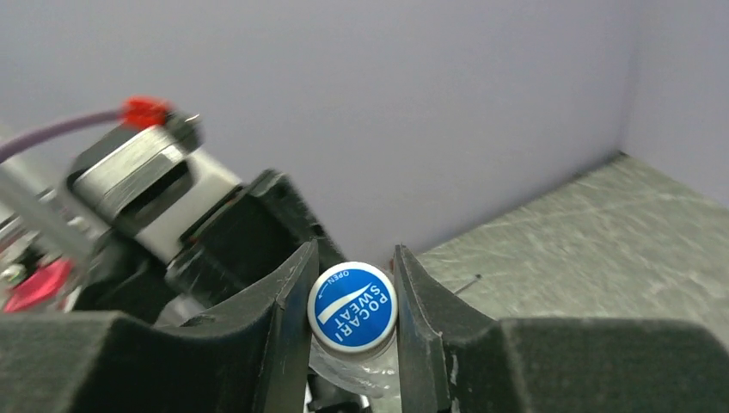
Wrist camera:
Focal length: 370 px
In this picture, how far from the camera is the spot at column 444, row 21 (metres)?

Roughly 0.569 m from the viewpoint.

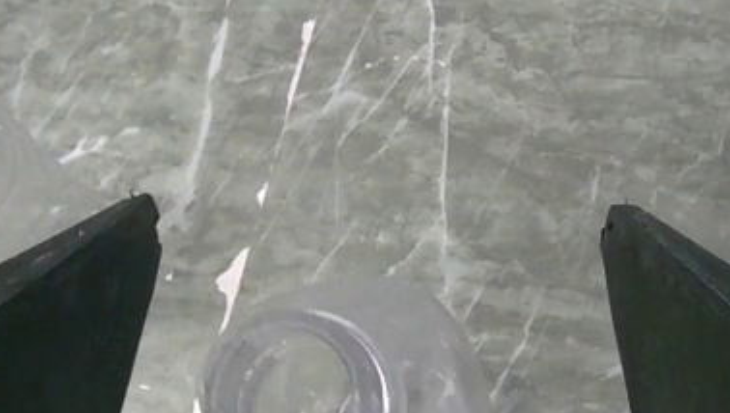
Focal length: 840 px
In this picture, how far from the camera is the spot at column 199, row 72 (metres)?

Roughly 0.387 m from the viewpoint.

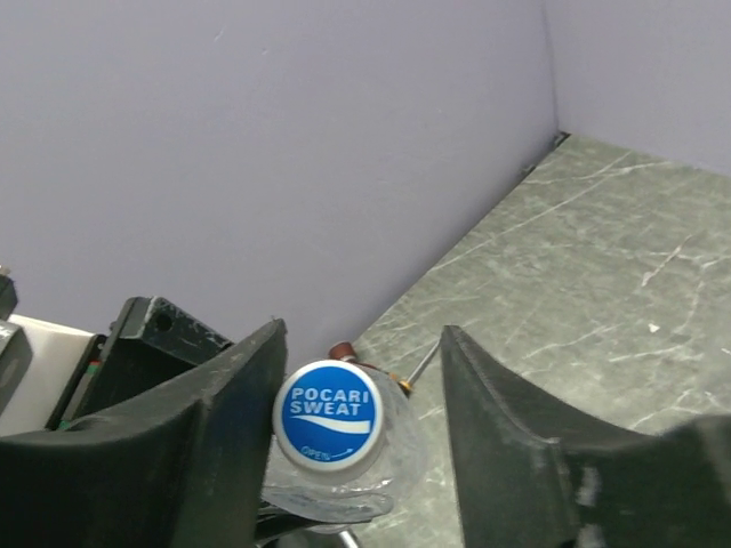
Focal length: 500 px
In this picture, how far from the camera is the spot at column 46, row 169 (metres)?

Roughly 0.484 m from the viewpoint.

